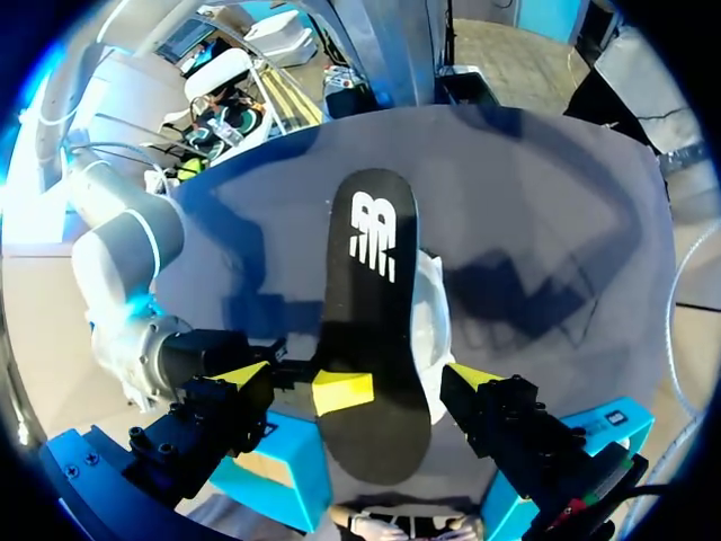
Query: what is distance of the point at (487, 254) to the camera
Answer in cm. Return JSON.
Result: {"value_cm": 35.1}
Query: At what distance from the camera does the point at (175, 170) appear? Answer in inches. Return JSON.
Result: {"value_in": 43.7}
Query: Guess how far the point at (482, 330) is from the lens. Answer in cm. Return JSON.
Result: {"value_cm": 35.4}
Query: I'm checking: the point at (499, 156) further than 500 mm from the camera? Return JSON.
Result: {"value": false}
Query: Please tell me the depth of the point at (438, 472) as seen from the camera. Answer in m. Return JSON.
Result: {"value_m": 0.366}
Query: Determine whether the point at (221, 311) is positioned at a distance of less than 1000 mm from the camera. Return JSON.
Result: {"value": true}
